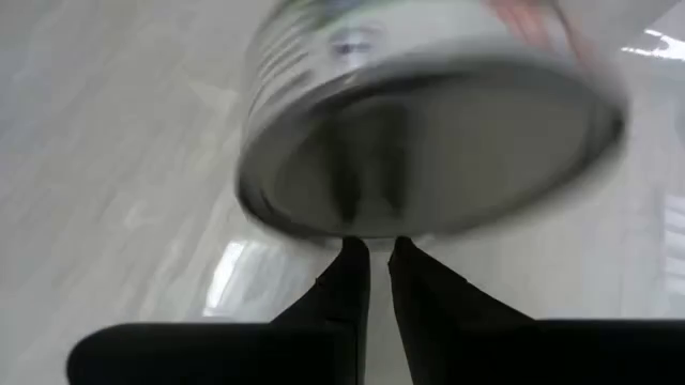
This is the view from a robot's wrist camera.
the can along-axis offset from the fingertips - 0.9 centimetres.
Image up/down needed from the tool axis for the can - Up.
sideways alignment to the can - 1.6 centimetres right.
